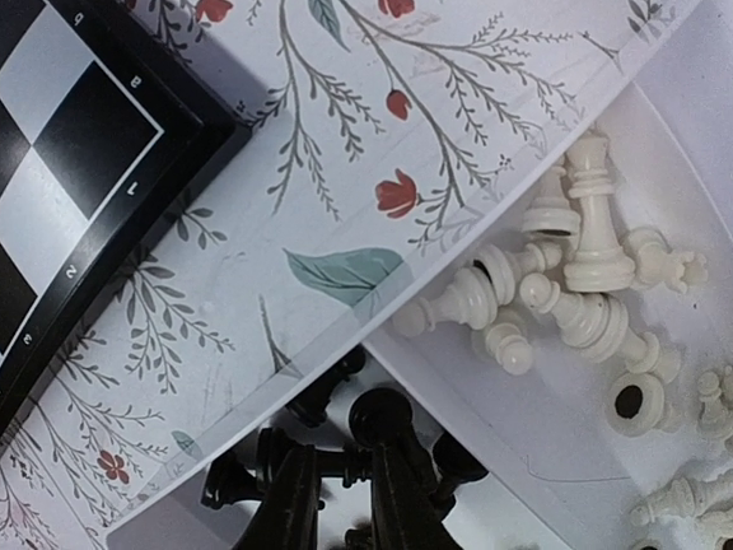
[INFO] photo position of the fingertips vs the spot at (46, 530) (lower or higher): Higher
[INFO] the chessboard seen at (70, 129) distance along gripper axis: 0.04 meters
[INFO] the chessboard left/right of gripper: Left
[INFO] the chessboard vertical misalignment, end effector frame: 0.07 meters up
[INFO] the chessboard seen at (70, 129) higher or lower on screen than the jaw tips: Higher
